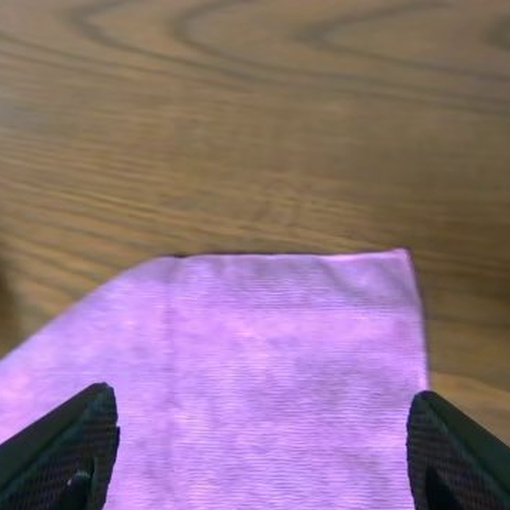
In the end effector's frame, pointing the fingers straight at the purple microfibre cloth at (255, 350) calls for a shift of 0.5cm to the left and 9.6cm down.
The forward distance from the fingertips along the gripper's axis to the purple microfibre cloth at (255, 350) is 15.6cm.
